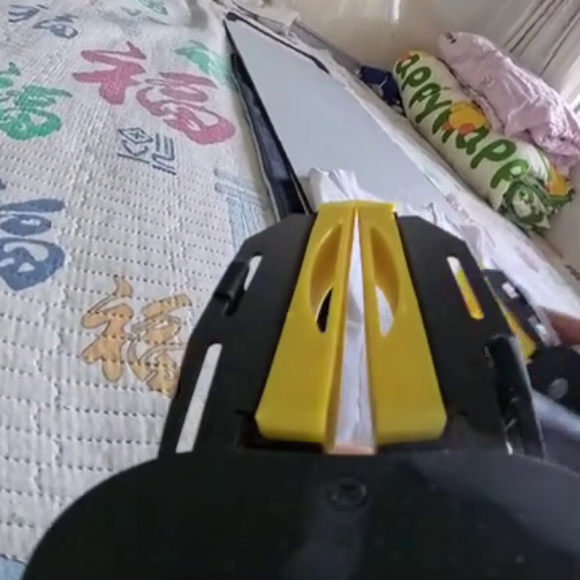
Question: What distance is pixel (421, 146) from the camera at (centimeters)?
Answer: 216.0

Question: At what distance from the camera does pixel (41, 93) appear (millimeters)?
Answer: 494

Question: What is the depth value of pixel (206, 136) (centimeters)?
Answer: 70.9

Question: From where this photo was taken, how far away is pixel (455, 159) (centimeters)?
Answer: 227.9

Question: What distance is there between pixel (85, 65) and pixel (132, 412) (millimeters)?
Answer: 683

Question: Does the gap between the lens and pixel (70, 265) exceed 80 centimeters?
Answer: no

